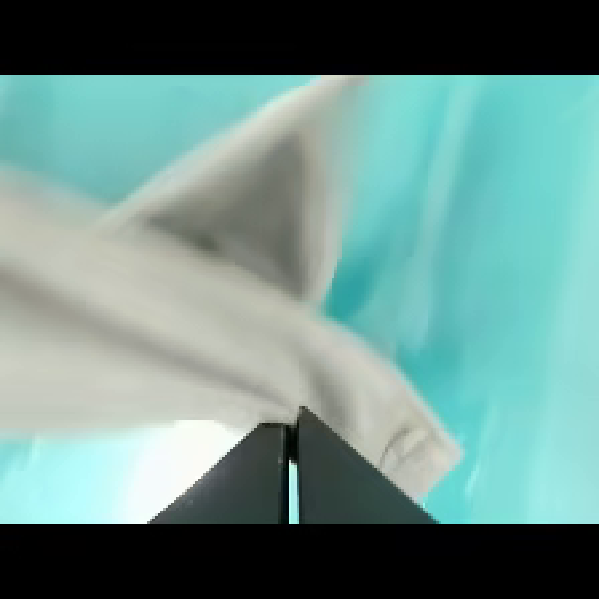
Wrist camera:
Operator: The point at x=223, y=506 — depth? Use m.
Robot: In camera coordinates, the point at x=223, y=506 has a depth of 0.109 meters.
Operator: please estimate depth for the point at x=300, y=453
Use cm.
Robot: The point at x=300, y=453 is at a depth of 14.3 centimeters.
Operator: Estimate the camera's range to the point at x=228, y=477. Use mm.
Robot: The estimated depth of the point at x=228, y=477 from the camera is 122 millimeters.
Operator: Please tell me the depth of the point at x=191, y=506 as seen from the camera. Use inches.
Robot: Along the camera's viewing axis, the point at x=191, y=506 is 4.3 inches out.
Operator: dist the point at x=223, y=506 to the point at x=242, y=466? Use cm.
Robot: Measured point to point, the point at x=223, y=506 and the point at x=242, y=466 are 1.9 centimeters apart.
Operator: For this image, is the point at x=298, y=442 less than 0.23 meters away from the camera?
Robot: yes
